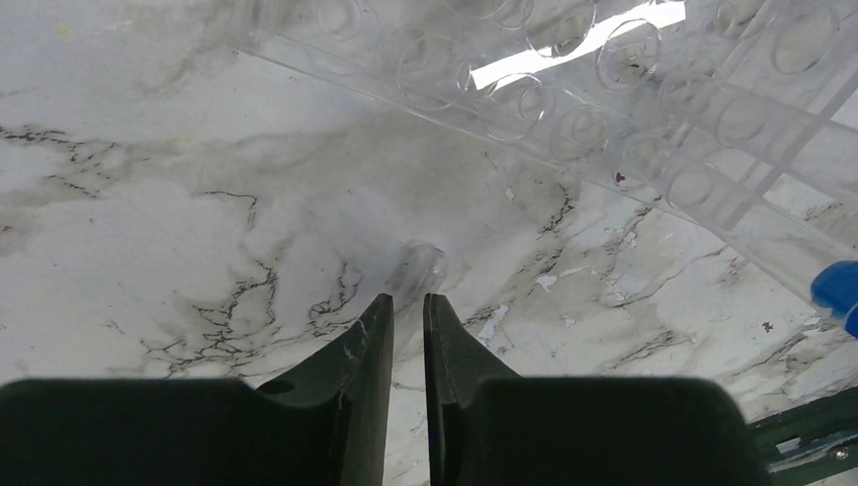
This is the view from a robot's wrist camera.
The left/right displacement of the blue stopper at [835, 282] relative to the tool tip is 8.2 cm right.
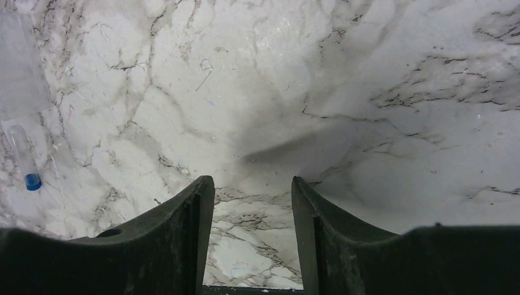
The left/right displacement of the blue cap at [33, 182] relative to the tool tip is 26.1 cm left.
